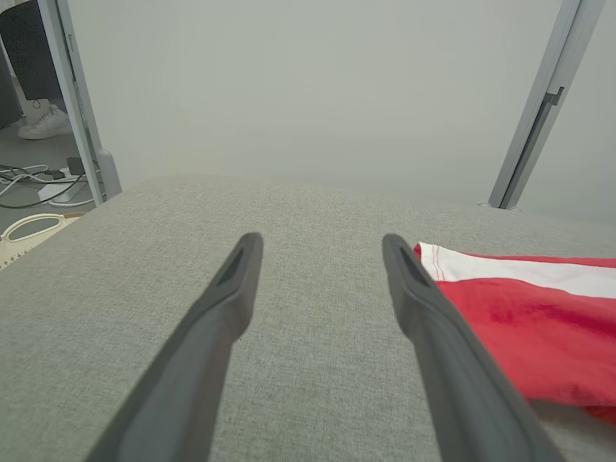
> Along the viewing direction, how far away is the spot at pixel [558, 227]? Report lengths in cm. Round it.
I'd say 37 cm.
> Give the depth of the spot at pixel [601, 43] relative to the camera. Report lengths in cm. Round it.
Close to 49 cm.
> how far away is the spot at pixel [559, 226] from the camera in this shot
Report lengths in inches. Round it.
I'd estimate 15 in.
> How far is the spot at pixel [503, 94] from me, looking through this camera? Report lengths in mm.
The camera is 577 mm from the spot at pixel [503, 94].
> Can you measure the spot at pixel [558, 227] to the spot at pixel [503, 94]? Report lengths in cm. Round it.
Looks like 34 cm.
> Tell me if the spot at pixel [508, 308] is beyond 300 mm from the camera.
No
